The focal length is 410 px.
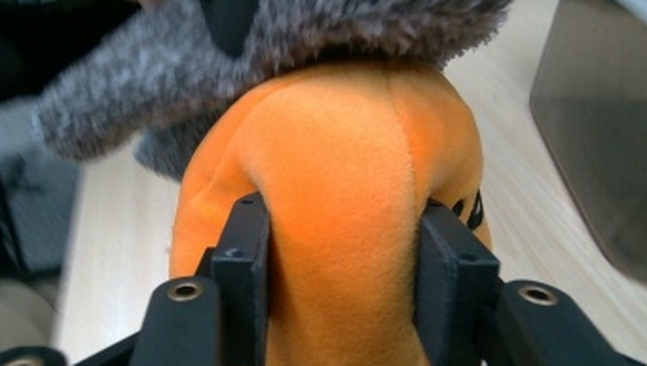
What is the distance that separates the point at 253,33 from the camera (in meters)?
0.102

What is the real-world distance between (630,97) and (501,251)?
104mm

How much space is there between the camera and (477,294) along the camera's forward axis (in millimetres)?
68

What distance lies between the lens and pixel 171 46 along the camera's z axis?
11.5cm

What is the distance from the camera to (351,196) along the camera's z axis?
0.078 metres

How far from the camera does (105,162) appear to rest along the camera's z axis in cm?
30.0

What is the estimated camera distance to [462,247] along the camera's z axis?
0.071 meters

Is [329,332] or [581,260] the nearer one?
[329,332]

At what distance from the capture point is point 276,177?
0.082 metres

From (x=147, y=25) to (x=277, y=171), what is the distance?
7.1 centimetres

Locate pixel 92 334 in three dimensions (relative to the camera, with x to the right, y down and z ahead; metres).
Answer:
(-0.120, 0.079, 0.204)

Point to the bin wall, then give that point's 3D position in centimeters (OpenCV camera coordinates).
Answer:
(625,126), at (15.9, -3.0, 22.9)

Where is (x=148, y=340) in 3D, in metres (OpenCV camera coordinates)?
(-0.022, 0.020, 0.051)

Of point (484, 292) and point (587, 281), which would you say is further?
point (587, 281)

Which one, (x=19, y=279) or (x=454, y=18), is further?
(x=19, y=279)

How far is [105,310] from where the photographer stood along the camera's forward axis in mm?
214

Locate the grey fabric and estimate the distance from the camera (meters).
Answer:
(369,8), 0.089 meters

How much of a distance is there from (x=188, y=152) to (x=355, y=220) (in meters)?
0.081

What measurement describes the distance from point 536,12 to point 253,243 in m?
0.558
